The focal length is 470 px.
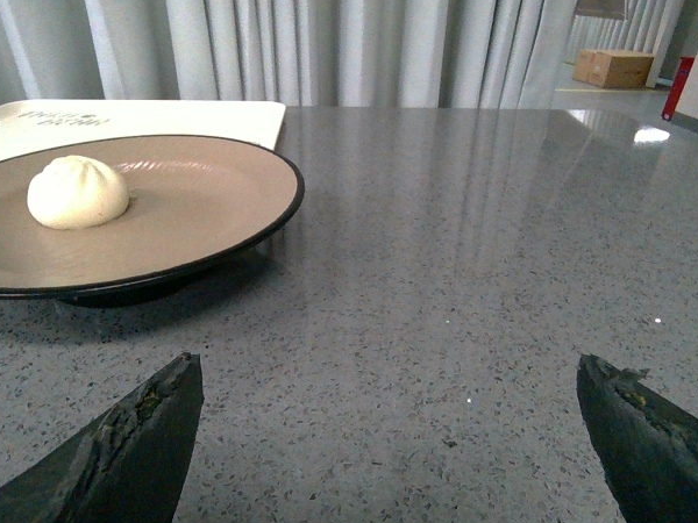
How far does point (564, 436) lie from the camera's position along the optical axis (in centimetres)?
18.9

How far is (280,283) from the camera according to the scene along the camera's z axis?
28.3 centimetres

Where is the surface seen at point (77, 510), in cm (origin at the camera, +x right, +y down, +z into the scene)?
(-3.6, 3.3, 6.0)

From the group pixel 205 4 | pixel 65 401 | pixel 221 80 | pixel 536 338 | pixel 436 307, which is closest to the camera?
pixel 65 401

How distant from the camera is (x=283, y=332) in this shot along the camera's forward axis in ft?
0.792

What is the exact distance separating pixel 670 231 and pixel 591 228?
2.35 inches

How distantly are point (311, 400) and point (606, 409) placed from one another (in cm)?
13.3

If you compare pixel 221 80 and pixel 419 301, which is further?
pixel 221 80

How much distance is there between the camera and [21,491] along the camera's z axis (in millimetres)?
61

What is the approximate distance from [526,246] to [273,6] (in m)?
0.510

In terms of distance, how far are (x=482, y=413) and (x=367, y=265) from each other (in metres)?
0.131

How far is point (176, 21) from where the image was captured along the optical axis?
0.637m

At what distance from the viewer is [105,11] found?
2.005 ft

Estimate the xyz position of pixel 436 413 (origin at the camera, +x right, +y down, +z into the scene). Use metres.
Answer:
(0.037, 0.065, 0.198)

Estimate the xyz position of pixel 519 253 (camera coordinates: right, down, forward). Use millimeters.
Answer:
(118, -5, 323)

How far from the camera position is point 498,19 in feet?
2.150

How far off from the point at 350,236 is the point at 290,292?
8.4 centimetres

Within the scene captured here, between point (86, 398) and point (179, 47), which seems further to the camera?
point (179, 47)

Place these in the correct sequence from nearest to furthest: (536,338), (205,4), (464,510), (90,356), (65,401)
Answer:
(464,510) → (65,401) → (90,356) → (536,338) → (205,4)

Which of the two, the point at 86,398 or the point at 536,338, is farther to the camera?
the point at 536,338

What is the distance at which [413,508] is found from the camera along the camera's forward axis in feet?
0.528

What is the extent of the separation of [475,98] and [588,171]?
298 millimetres

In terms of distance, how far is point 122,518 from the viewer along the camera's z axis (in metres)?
0.071
